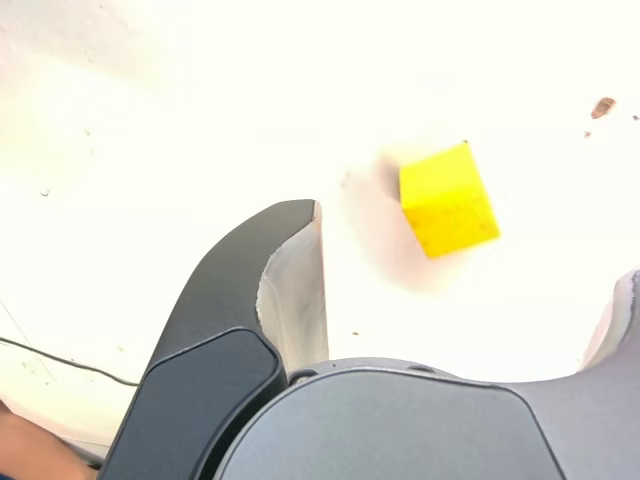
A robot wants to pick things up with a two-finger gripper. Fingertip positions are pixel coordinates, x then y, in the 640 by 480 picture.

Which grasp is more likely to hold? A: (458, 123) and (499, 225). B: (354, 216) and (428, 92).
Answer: A

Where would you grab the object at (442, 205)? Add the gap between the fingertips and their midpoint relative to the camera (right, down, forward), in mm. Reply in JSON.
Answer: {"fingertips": [[393, 207], [504, 172]], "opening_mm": 63, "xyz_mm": [74, -28, 223]}

